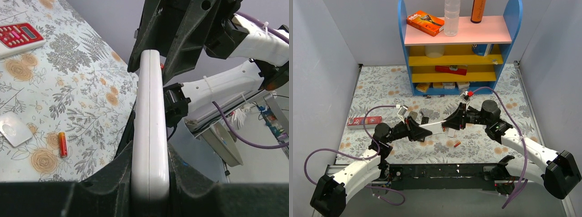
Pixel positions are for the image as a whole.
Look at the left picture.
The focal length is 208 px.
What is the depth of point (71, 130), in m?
0.378
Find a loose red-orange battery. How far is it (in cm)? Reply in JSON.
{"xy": [62, 143], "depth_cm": 33.9}
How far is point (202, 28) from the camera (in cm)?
20.6
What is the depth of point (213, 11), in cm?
19.7
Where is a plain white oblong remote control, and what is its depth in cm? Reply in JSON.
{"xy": [150, 113], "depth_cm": 11.1}
